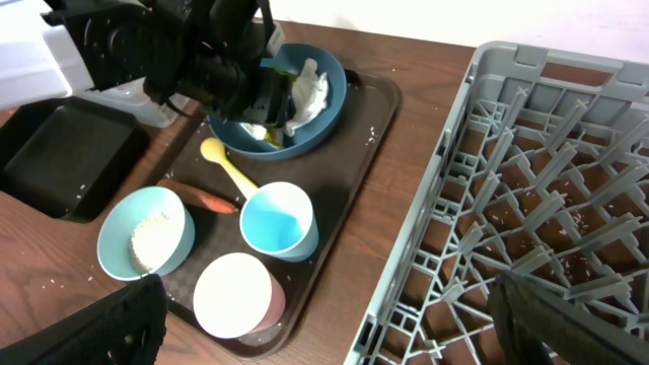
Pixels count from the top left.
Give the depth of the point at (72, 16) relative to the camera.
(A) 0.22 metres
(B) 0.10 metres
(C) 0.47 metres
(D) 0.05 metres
A
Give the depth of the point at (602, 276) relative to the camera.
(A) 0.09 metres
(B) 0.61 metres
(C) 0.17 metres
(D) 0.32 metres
D
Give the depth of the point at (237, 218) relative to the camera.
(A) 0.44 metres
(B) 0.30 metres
A
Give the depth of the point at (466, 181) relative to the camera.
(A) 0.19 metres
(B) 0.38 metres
B
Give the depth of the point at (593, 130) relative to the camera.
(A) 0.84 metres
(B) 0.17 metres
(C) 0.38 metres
C
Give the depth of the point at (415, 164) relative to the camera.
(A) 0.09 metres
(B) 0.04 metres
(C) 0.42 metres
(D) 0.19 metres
C
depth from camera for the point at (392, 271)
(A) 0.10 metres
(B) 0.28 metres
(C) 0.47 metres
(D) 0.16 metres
B
